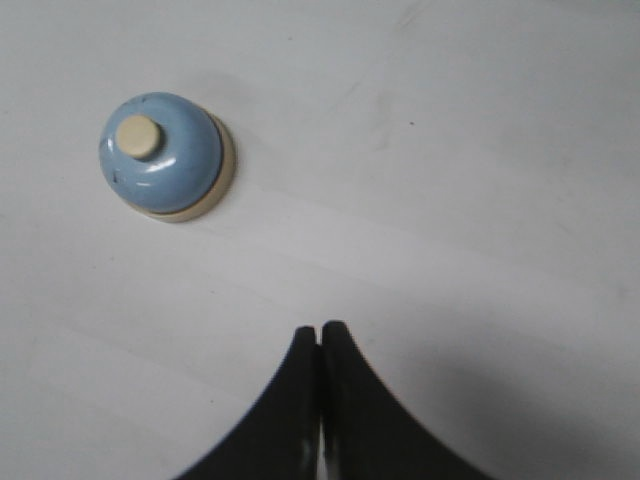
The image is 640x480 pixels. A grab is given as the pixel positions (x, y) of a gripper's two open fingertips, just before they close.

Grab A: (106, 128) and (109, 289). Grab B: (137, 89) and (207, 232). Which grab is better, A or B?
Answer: B

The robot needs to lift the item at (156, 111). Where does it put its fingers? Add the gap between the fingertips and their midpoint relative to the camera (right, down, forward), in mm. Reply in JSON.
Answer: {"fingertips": [[120, 223], [221, 96]], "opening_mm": 83, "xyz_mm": [-74, -35, 254]}

